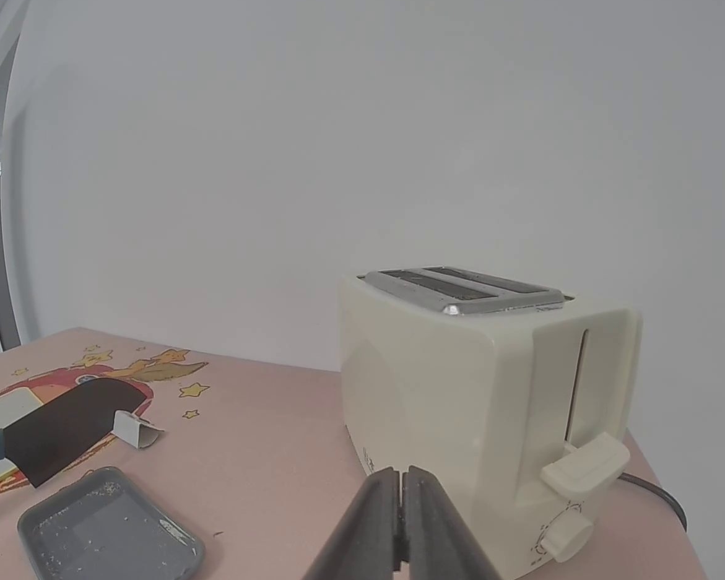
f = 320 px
> What's the camera's distance to point [389, 39]? Tell me briefly.
13.5 inches, roughly.
> Would you say point [169, 528] is behind point [301, 95], depth-wise, from the camera's view? Write 1 for yes and 0 for no.
0
> What's the depth to point [338, 259]? Answer in a sentence.
It's roughly 16.4 inches from the lens.
> Is the gap between the camera and point [193, 347] smaller than 30 inches? Write 1 for yes and 0 for no.
1
> Please give distance of point [193, 347] from point [301, 95]. Tell me briefly.
About 17.9 inches, straight-line.
> quick q: point [614, 157] under 4.4 inches from the cam? Write 1 for yes and 0 for no.
0
> At what distance from the camera does point [297, 295] appear? Tell me briefly.
17.7 inches from the camera.
